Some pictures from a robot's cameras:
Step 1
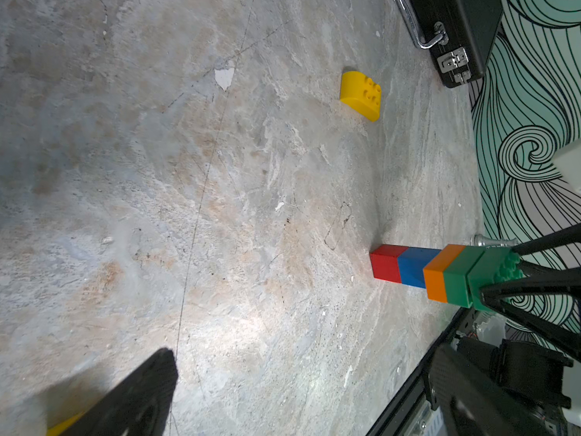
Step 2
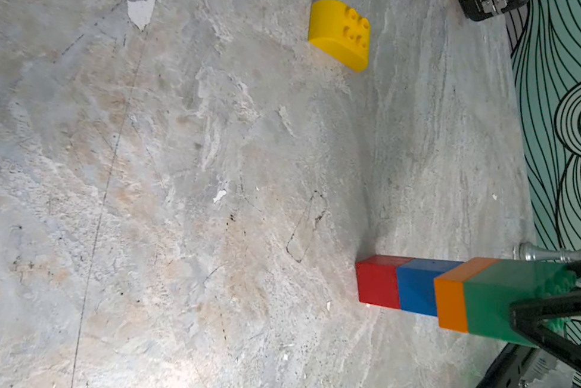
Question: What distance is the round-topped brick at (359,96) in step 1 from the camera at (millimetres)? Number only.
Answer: 302

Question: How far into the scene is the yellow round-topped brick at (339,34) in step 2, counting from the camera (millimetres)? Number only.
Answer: 315

